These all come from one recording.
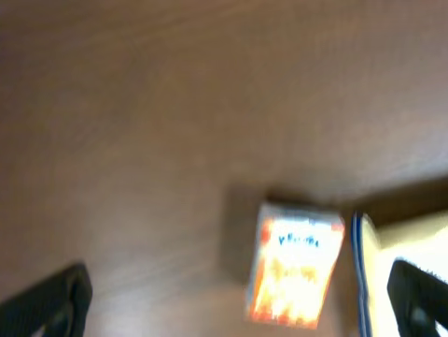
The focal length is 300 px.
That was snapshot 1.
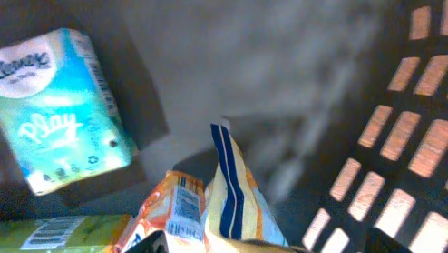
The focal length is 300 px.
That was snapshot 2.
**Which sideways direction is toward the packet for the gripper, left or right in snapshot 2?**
left

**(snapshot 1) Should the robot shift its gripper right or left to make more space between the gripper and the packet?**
left

